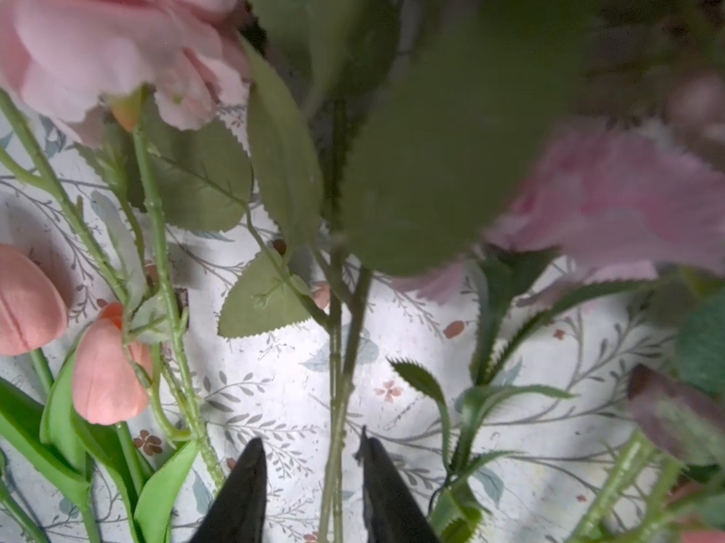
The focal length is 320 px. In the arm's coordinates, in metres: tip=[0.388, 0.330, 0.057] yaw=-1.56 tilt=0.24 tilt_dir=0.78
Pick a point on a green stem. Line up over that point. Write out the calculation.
Green stem: at (335, 389)
Spot straight below the gripper: (337, 373)
Gap right in the image ≈ -0.001 m
Gap up in the image ≈ -0.008 m
Image right, in the arm's axes = (cos(yaw), sin(yaw)) = (cos(-1.56), sin(-1.56)) = (0.011, -1.000)
Image up, in the arm's axes = (-sin(yaw), cos(yaw)) = (1.000, 0.011)
Move = gap right × image right + gap up × image up = -0.001 × (0.011, -1.000) + (-0.008) × (1.000, 0.011) = (-0.008, 0.001) m
New position = tip + move = (0.388, 0.330) + (-0.008, 0.001) = (0.380, 0.331) m
Length of the move = √((-0.008)² + 0.001²) = 0.008 m
Lined up to begin with (within 0.02 m)? 0.008 < 0.02, so yes
